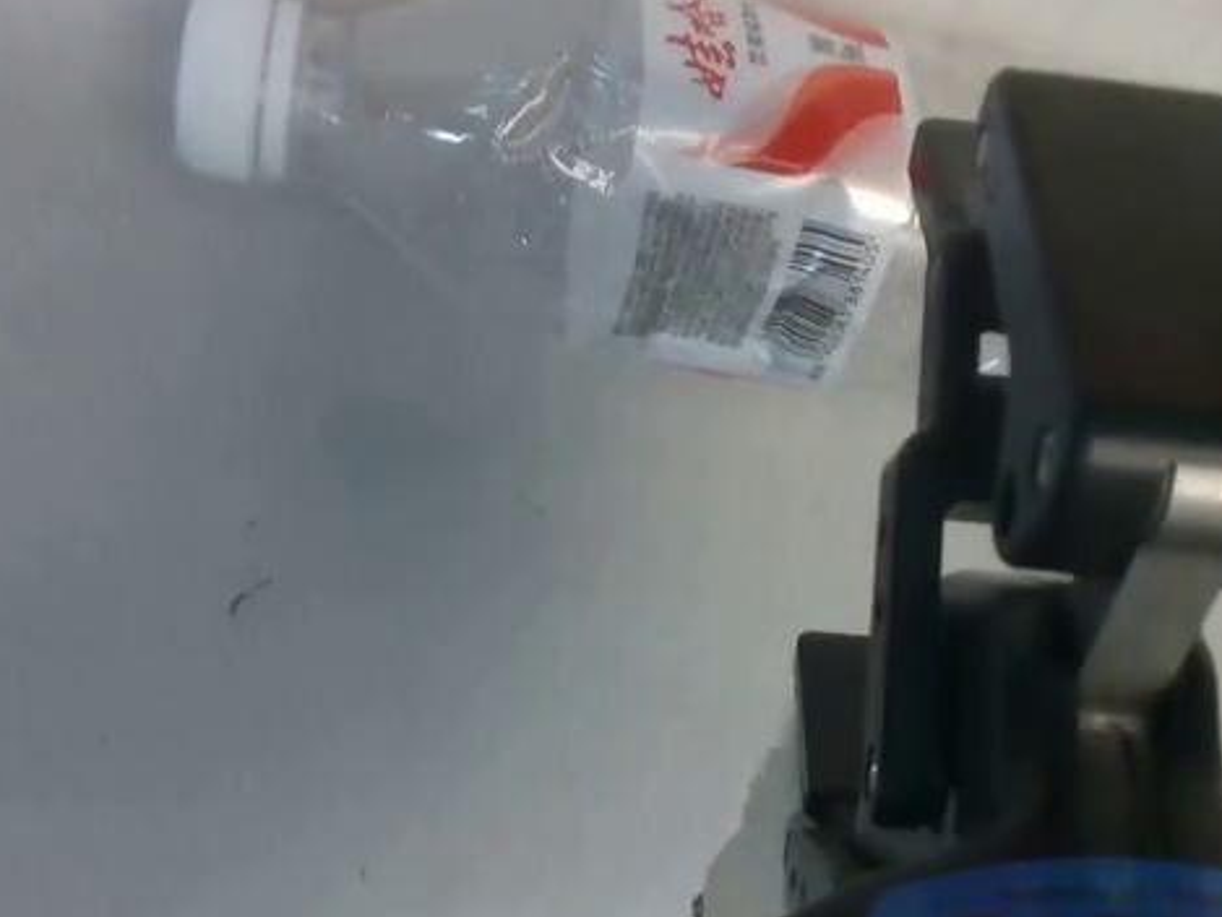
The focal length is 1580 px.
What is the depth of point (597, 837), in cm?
49.7
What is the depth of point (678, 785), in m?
0.481
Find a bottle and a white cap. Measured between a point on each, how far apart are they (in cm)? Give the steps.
Bottle: at (652, 168), depth ≈ 26.2 cm
White cap: at (241, 37), depth ≈ 26.2 cm
Offset across the image ≈ 7.1 cm
Depth offset = 26.2 - 26.2 = 0.0 cm
Straight-line distance = √(offset across the image² + depth offset²) = √(7.1² + 0.0²) = 7.1 cm
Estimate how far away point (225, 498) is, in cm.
38.2
